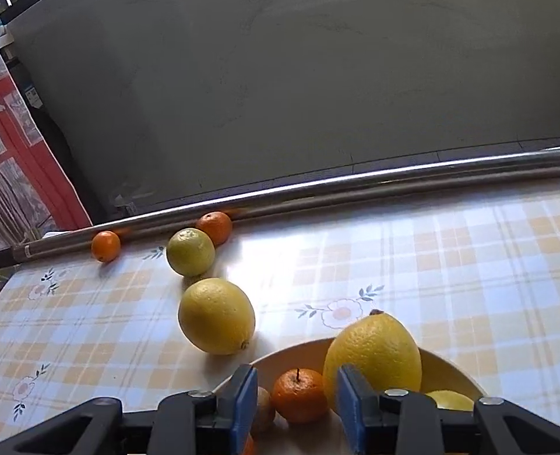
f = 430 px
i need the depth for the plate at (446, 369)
Roughly 8.9in.

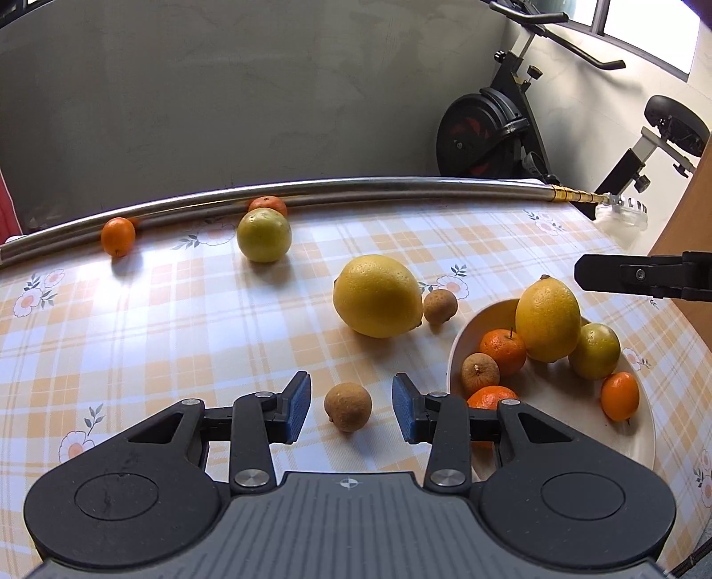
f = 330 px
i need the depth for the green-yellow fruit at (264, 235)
Roughly 10.2in.

